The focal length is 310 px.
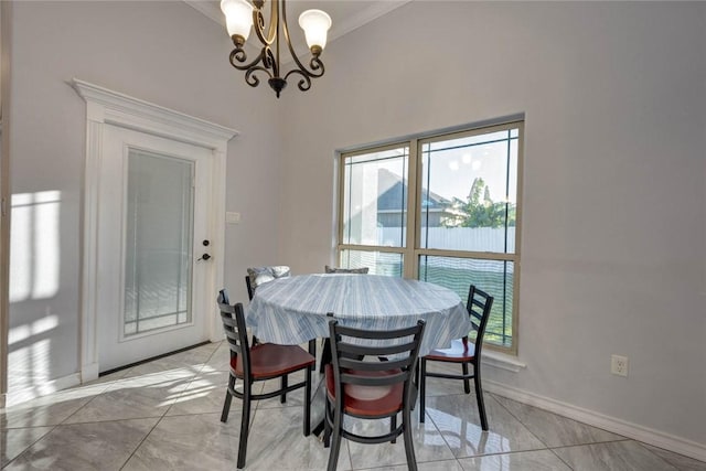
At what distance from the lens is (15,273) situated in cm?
194

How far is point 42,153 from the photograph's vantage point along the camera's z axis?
2014 mm

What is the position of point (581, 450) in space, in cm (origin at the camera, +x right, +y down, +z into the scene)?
(126, 118, 168)

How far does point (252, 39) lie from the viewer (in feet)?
10.8

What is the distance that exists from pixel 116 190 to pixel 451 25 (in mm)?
2996

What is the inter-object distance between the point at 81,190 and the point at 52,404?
143 centimetres

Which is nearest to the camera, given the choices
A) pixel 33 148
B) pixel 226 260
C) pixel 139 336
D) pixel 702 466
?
pixel 702 466

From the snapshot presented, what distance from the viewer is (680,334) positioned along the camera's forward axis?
1687mm

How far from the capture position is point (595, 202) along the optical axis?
1.91m

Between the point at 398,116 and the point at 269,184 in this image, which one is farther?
the point at 269,184

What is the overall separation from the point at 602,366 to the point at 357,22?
347 centimetres

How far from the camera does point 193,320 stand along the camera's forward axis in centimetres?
300

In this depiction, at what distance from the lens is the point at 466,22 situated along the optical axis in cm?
242

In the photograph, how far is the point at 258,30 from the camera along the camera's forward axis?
1.67m

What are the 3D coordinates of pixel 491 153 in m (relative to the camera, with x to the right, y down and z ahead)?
(1.09, -0.64, 2.40)

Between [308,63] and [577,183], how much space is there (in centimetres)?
288

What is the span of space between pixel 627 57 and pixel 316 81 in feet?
8.67

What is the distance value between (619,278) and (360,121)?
2.39m

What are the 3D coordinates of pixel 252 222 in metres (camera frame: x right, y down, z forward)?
(-1.13, -0.15, 3.42)

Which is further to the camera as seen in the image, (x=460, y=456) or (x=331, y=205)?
(x=331, y=205)

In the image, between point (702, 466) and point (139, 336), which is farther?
point (139, 336)

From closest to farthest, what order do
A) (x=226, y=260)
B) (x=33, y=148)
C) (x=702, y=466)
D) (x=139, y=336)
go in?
(x=702, y=466)
(x=33, y=148)
(x=139, y=336)
(x=226, y=260)

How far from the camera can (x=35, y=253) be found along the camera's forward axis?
6.57ft
